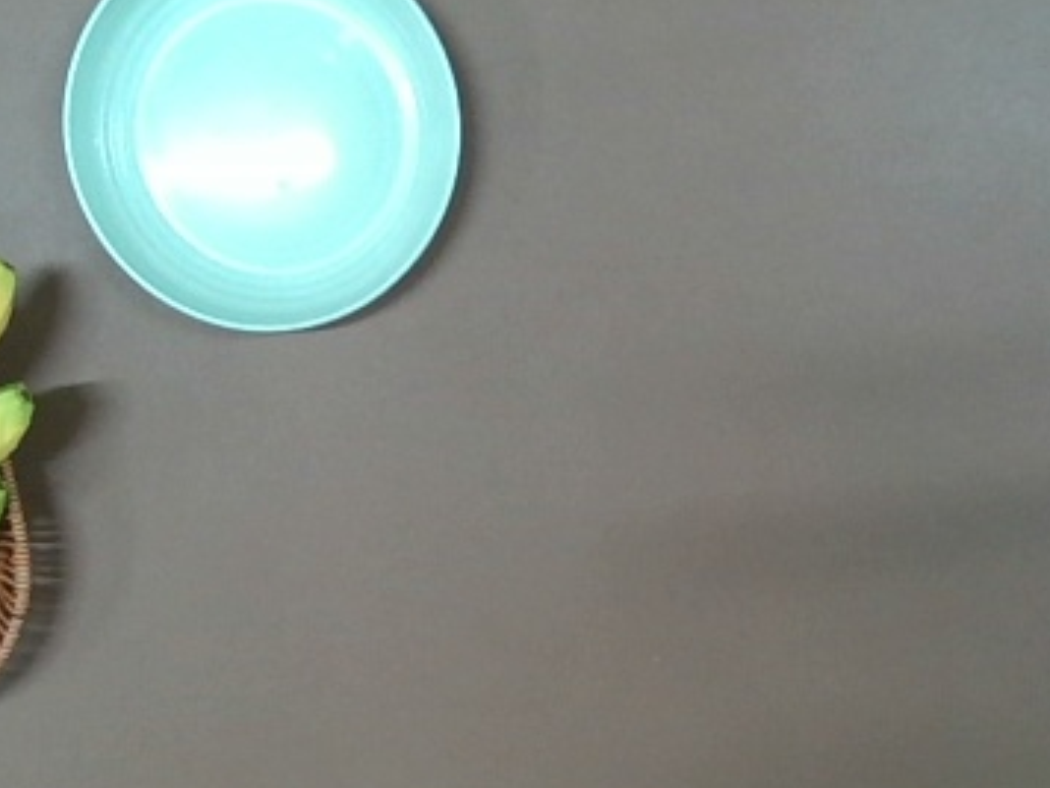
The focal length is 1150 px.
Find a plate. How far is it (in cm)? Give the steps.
Location: (258, 81)
Opposite edges: (63, 125), (458, 125)
Apparent size = 458 - 63 = 395 px
Physical size: about 19.7 cm
Distance from the camera = focal length * physical size / apparent size = 1150 * 19.7 / 395 = 57.4 cm
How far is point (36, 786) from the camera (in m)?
0.66
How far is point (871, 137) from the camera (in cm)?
59.2
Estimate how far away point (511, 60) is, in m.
0.58
